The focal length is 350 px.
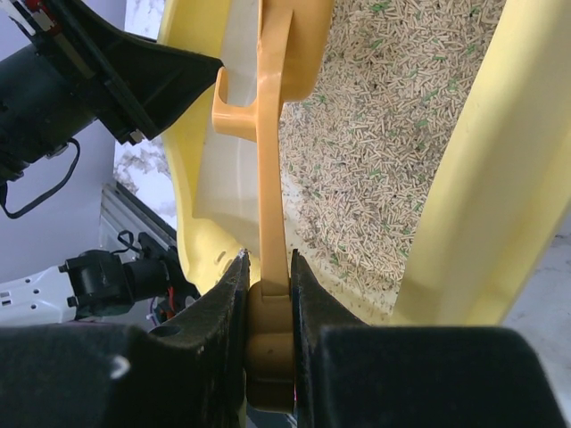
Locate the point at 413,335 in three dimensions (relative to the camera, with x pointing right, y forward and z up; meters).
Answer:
(0.012, 0.034, -0.012)

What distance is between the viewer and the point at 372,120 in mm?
277

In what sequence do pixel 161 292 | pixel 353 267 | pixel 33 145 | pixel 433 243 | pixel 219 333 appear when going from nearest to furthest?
pixel 219 333 < pixel 433 243 < pixel 33 145 < pixel 353 267 < pixel 161 292

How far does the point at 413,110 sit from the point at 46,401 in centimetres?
26.9

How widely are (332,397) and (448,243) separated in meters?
0.127

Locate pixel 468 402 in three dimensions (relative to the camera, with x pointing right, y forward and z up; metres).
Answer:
(0.016, 0.030, -0.016)

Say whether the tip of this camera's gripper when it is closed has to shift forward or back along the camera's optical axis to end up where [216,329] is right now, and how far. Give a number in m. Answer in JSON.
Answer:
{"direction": "back", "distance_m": 0.076}

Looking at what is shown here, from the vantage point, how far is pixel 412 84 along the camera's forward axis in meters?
0.253

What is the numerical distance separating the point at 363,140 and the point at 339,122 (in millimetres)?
31

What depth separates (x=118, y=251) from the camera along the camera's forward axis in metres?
0.545

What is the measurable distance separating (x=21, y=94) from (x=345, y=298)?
0.936ft

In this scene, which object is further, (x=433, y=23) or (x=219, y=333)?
(x=433, y=23)

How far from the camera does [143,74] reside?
0.797ft

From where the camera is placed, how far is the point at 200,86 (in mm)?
274

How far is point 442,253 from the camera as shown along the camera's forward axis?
145 millimetres

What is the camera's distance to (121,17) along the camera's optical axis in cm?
61.6

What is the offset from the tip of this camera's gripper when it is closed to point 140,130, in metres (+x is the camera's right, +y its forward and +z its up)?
(-0.099, 0.099, 0.080)

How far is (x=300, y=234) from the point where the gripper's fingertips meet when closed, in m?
0.202

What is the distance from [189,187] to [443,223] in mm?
258

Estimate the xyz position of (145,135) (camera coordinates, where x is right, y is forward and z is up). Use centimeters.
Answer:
(-10.2, 25.1, 5.8)

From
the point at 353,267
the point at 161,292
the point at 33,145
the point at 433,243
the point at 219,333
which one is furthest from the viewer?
the point at 161,292

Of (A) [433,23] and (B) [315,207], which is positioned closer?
(A) [433,23]

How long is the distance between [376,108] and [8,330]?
276 millimetres

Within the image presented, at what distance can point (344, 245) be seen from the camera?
0.319 metres

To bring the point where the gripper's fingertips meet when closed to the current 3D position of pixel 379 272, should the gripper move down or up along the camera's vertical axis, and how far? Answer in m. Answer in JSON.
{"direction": "down", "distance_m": 0.028}

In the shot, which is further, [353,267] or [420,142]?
[353,267]

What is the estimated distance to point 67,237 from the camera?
0.724 metres
